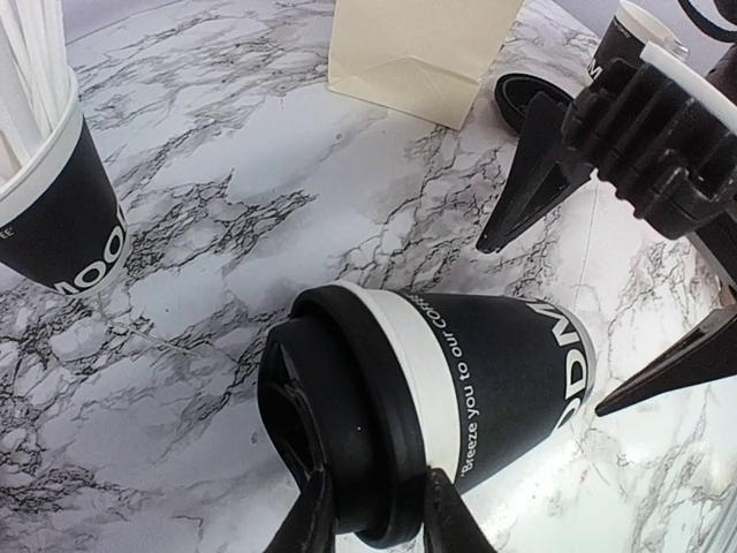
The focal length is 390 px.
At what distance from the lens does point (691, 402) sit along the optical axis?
0.746ft

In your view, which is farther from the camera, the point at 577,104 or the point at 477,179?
the point at 477,179

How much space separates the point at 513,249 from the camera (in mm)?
247

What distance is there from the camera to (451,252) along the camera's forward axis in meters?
0.24

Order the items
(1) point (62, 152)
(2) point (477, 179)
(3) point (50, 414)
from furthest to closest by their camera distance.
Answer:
(2) point (477, 179)
(3) point (50, 414)
(1) point (62, 152)

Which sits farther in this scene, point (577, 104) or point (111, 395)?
point (111, 395)

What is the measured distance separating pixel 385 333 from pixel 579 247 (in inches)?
8.81

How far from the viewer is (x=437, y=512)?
0.234ft

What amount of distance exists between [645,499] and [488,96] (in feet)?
1.14

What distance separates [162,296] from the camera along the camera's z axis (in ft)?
0.63

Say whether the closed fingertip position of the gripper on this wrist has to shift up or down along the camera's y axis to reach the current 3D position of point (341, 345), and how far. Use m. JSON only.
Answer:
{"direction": "up", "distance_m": 0.037}

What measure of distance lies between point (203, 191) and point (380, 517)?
8.17 inches

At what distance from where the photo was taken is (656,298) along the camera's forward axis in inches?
10.19

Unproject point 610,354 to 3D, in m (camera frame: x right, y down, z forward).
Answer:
(0.160, 0.048, 0.230)

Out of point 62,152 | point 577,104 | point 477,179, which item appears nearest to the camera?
point 577,104

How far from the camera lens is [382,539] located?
0.10m

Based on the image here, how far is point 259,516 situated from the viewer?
159 mm

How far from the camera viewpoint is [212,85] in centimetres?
26.1

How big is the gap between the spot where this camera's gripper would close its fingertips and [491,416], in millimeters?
37

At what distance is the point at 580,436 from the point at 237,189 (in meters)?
0.26

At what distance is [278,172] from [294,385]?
174 millimetres

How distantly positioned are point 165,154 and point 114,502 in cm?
21.5

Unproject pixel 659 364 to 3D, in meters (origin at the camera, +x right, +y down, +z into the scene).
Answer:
(0.111, 0.031, 0.123)

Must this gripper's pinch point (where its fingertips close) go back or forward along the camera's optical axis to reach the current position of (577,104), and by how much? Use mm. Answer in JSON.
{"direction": "back", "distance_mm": 28}

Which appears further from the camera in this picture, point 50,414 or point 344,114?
point 344,114

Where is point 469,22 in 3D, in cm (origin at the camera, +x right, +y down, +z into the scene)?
(5.8, -16.1, 19.8)

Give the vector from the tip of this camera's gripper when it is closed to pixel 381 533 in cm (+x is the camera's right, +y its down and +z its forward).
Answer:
(0.1, 1.8, 0.2)
